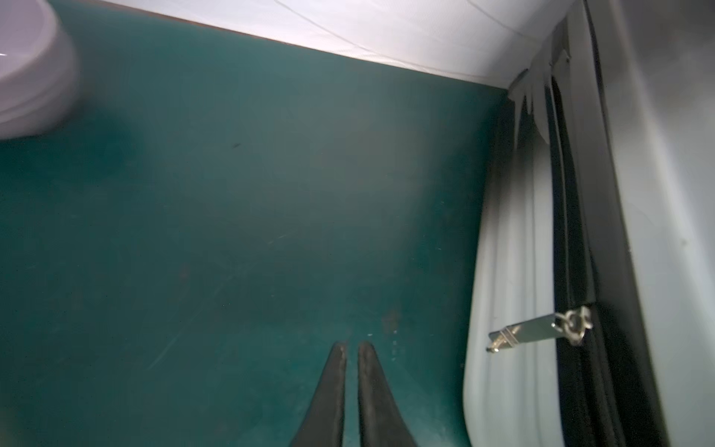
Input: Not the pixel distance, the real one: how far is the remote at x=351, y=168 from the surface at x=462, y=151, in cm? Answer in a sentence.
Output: The camera can't see the remote from here.
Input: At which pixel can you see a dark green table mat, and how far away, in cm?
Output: x=232, y=232, 20.3cm
